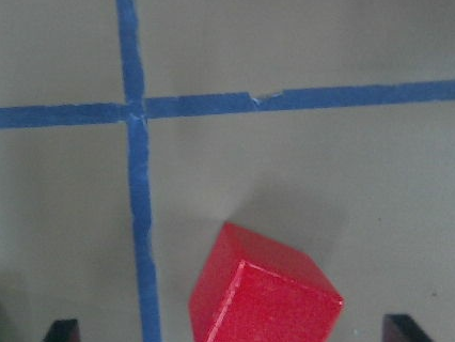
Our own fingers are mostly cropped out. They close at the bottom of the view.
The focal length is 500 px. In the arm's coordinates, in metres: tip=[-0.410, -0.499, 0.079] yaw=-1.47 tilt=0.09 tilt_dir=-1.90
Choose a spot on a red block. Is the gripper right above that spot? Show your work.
Red block: pixel (265, 307)
Where the gripper would land: (199, 238)
Offset right in the image ≈ 0.023 m
Offset up in the image ≈ -0.015 m
Image right, in the arm's axes = (cos(yaw), sin(yaw)) = (cos(-1.47), sin(-1.47)) = (0.101, -0.995)
Image up, in the arm's axes = (-sin(yaw), cos(yaw)) = (0.995, 0.101)
Move = offset right · image right + offset up · image up = 0.023 · (0.101, -0.995) + (-0.015) · (0.995, 0.101) = (-0.013, -0.024) m
Goal = tip + move = (-0.410, -0.499) + (-0.013, -0.024) = (-0.423, -0.523) m
Length of the move = √((-0.013)² + (-0.024)²) = 0.027 m
Lined up (within 0.02 m)? 0.027 ≥ 0.02, so no
